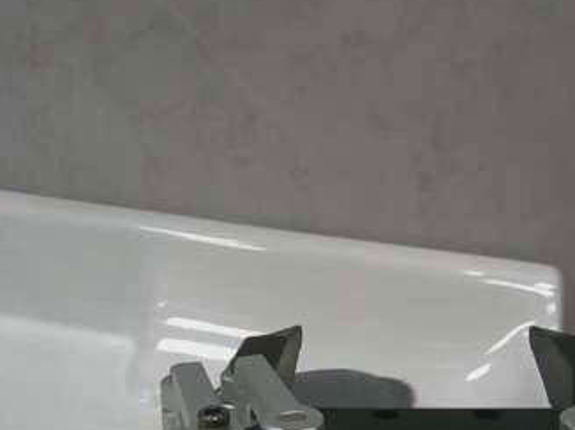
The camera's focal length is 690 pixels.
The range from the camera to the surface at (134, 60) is 38.2 cm.
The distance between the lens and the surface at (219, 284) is 38.3 cm.
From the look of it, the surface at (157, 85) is 38.4 cm from the camera.
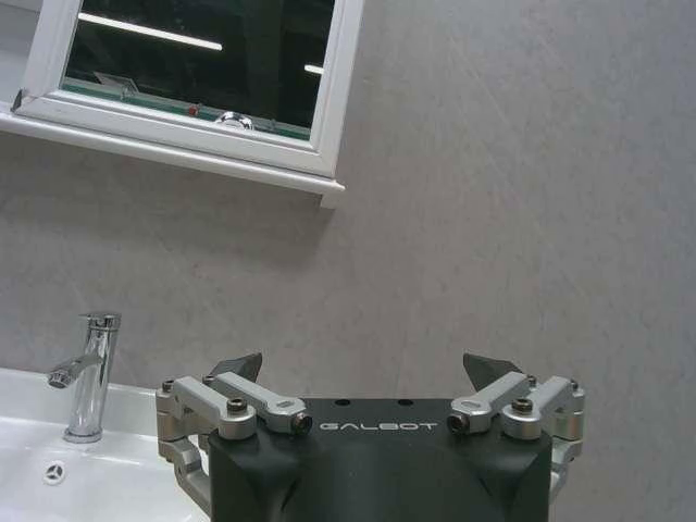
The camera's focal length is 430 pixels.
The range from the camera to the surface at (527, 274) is 80.6 cm.
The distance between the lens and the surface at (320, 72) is 68.8 cm.
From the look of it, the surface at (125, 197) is 72.9 cm from the camera.
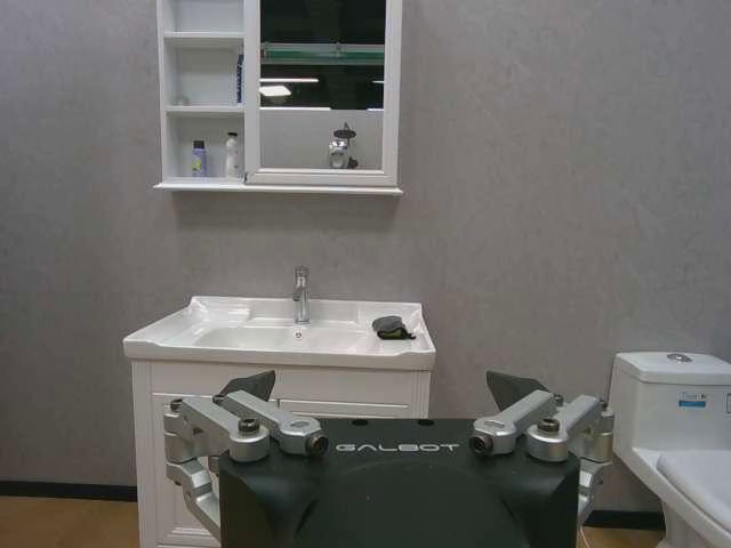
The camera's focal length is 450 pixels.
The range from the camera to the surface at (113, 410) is 165.1 cm.
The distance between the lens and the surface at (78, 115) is 150.6 cm.
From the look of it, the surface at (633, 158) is 143.3 cm from the camera.
